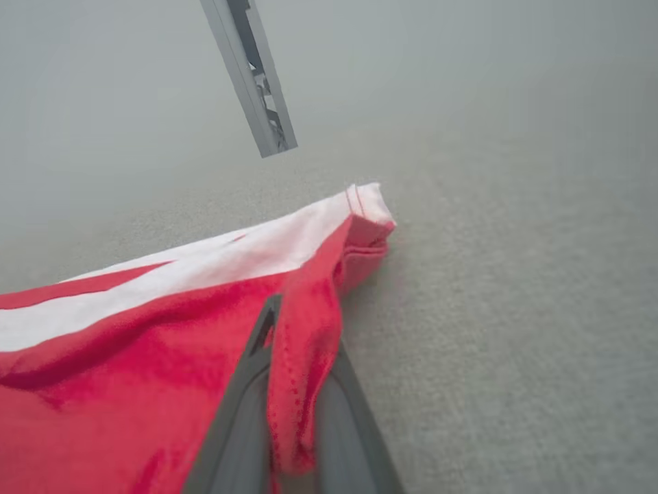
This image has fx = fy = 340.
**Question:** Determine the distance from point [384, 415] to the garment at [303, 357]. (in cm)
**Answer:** 5.5 cm

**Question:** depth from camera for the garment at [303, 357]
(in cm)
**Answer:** 7.2 cm

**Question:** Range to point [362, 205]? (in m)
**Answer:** 0.168 m

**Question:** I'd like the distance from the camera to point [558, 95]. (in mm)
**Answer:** 277 mm

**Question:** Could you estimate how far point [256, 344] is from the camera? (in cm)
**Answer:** 7.8 cm

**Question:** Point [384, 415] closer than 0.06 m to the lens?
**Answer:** Nope

